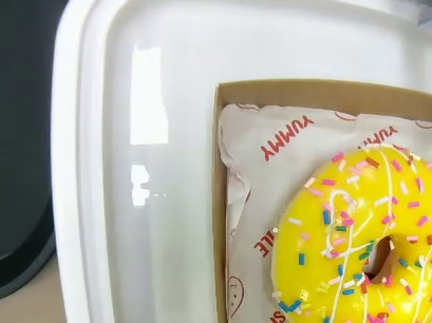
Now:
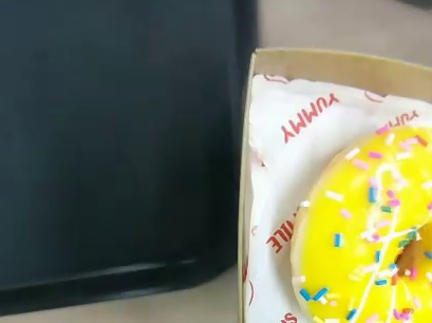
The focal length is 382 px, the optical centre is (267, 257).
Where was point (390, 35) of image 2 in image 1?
out of view
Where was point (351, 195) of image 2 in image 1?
moved
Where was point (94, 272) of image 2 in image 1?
out of view
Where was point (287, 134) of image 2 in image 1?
moved
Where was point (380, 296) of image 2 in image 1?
moved
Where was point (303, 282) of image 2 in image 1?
moved
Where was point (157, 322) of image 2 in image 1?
out of view
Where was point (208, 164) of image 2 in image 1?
[15, 116]
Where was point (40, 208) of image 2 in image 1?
out of view
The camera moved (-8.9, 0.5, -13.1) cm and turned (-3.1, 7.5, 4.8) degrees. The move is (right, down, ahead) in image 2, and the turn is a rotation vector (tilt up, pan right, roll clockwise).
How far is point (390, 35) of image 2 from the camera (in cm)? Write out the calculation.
Same point in image 1: out of view, so can't triangulate
Depth ≈ 26.8 cm
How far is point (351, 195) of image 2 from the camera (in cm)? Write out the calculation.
Same point in image 1: it moved, so can't triangulate
Depth ≈ 11.1 cm
